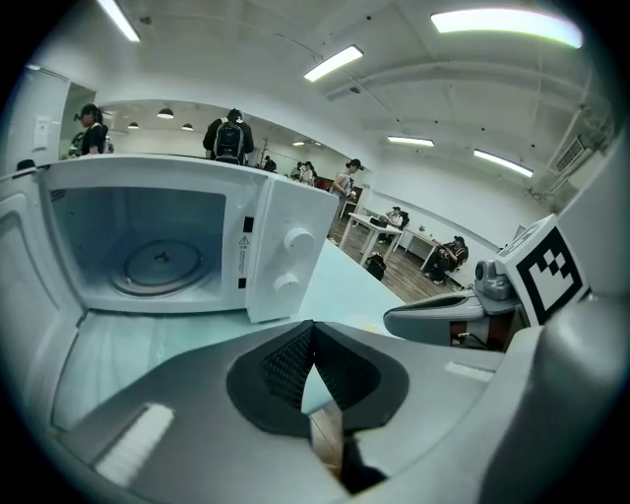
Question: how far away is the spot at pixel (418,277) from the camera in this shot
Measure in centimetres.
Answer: 279.4 centimetres

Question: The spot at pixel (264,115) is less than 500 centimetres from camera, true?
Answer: yes

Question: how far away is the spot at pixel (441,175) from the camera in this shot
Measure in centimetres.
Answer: 327.7 centimetres

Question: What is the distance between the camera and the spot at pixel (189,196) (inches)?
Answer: 11.8 inches

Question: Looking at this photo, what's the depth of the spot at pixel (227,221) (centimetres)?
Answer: 16.7 centimetres

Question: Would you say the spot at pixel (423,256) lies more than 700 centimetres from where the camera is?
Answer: no

